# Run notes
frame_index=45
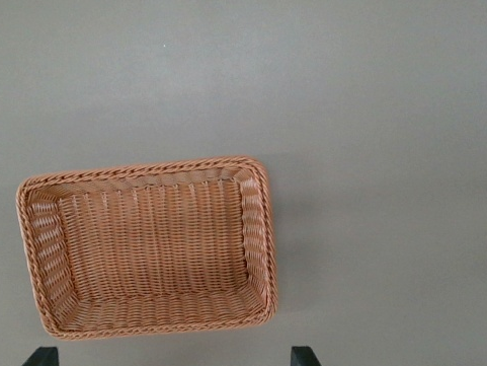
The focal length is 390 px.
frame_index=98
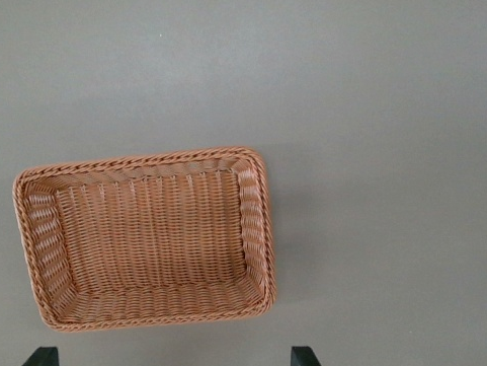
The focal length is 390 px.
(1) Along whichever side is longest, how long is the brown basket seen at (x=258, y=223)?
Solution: 34.3 cm
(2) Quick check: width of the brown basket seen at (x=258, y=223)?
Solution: 23.9 cm
